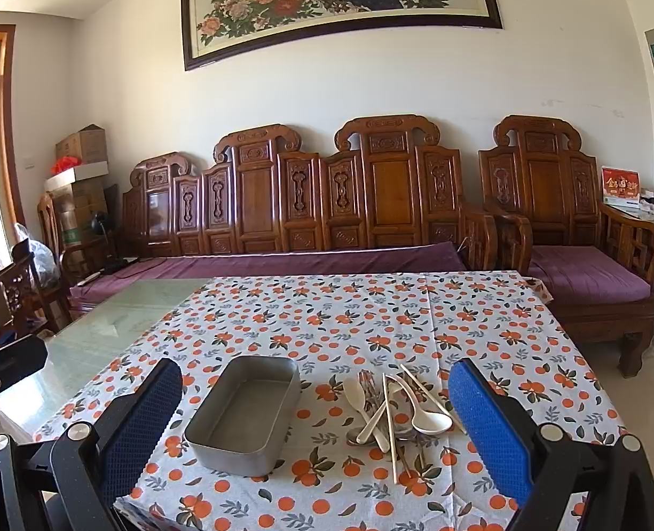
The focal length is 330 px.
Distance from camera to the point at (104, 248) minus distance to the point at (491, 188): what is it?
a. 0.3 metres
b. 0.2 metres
a
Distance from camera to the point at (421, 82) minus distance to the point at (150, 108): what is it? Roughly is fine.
-0.3 metres
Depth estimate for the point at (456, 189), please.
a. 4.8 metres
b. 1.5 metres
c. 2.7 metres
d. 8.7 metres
b
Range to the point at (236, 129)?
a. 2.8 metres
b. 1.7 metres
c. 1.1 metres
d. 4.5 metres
b
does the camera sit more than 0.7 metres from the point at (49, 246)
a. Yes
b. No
a
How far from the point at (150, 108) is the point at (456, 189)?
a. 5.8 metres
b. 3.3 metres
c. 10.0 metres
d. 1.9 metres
d
